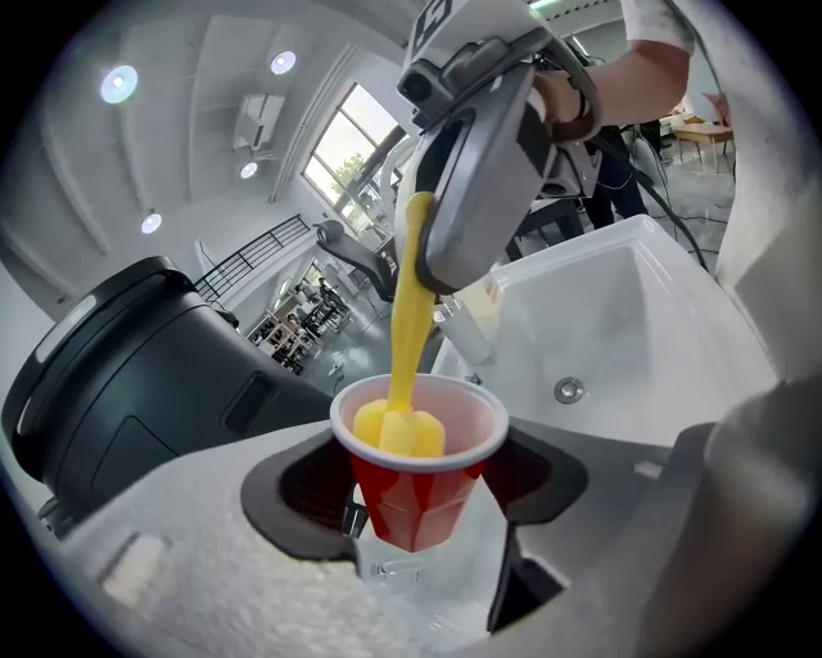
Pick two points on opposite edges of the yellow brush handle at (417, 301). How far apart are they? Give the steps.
Real size ≈ 1.5 cm
Endpoints: (394, 299), (433, 304)
Size in pixels = √((433 - 394)² + (304 - 299)²) = 39 px
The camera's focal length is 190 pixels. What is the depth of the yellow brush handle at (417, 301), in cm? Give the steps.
Depth = focal length × real size / size in pixels = 190 × 1.5 / 39 = 7.3 cm
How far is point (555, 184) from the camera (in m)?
0.092
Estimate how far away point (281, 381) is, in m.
0.348
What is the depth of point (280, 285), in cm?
496.0
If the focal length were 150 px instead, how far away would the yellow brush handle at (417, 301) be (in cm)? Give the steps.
Depth = focal length × real size / size in pixels = 150 × 1.5 / 39 = 5.8 cm
